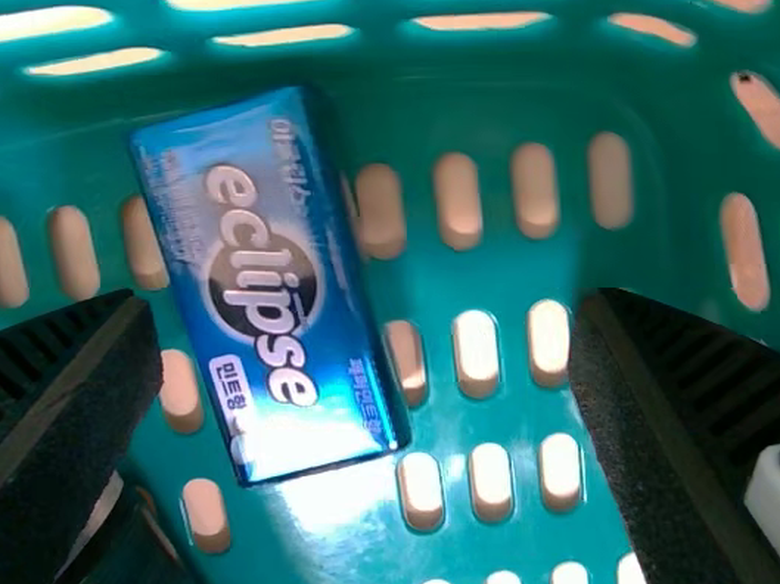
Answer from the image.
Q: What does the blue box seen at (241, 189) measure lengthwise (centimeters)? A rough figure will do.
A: 8 centimeters
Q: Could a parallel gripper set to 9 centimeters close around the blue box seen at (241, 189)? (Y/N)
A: Y
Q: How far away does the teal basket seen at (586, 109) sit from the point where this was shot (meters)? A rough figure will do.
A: 0.13 meters
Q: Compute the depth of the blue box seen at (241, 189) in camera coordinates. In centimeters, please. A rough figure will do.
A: 11 centimeters
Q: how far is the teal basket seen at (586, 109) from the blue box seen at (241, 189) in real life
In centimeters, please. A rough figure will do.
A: 8 centimeters
